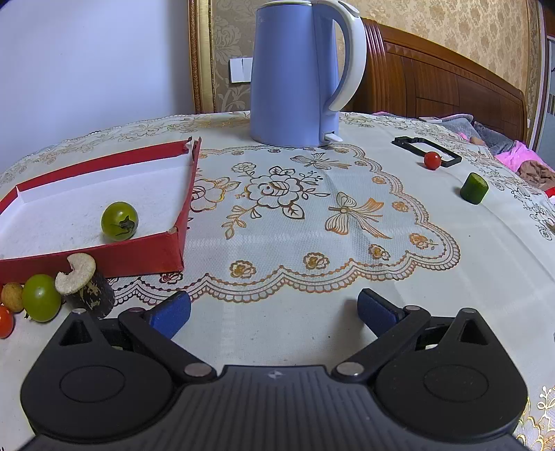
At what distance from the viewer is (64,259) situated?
0.459 ft

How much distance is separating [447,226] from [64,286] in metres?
0.318

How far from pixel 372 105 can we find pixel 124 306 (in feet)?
3.377

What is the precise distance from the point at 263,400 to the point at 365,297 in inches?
3.64

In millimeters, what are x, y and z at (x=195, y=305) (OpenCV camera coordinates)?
(-49, 47, 154)

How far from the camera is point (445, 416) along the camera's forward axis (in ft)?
0.111

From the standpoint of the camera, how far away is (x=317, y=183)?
10.72 inches

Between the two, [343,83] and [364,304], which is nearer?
[364,304]

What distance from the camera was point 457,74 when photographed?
0.901 meters

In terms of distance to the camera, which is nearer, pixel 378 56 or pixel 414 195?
pixel 414 195

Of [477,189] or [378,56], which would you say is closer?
[477,189]

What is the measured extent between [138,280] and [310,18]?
36.8cm

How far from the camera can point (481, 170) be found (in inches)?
13.61

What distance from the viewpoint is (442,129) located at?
21.82 inches

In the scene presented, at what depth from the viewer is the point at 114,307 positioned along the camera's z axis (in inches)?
5.83

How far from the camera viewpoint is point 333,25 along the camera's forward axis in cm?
27.2

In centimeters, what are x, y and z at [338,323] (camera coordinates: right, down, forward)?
(3.8, 5.3, 14.2)
